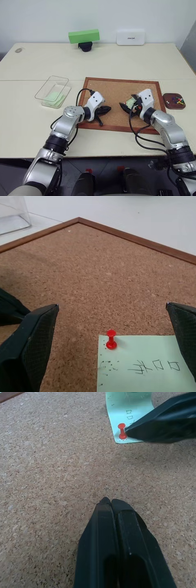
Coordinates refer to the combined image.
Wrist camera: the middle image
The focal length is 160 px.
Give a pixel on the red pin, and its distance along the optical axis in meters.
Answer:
(111,339), 0.112 meters

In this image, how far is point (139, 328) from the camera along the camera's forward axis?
12.7cm

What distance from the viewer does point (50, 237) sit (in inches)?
9.81

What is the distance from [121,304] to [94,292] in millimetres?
30

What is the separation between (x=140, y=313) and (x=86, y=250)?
12.1cm

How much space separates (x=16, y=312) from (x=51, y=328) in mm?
55

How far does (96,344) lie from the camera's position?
0.385 ft

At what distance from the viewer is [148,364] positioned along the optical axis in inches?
4.17

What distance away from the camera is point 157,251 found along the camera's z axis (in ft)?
0.701

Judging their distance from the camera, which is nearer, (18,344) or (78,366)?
(18,344)

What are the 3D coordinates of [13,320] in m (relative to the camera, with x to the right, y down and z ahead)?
(-0.068, 0.022, 0.128)

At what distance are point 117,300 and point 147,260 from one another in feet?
0.267

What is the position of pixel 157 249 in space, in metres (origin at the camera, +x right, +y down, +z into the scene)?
(0.079, -0.058, 0.213)

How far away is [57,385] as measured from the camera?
0.322 ft

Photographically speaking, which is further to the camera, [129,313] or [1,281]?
[1,281]

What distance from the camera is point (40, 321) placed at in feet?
0.243

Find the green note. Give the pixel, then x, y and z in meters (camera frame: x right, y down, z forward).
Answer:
(143, 369), at (0.030, 0.049, 0.104)

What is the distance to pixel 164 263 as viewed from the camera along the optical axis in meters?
0.192

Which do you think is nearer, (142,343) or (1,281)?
(142,343)
